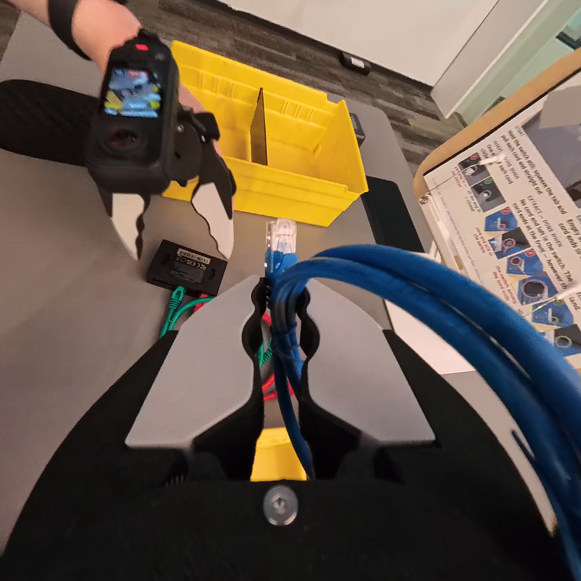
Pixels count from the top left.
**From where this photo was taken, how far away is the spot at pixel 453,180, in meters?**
Approx. 0.398 m.

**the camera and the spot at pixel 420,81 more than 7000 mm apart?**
No.

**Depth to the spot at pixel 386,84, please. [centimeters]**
Approx. 285.0 cm.

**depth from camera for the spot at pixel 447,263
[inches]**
Approx. 14.5 in.

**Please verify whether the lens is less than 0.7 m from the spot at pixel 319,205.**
Yes.

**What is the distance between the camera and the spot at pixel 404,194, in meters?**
Approx. 0.661 m.

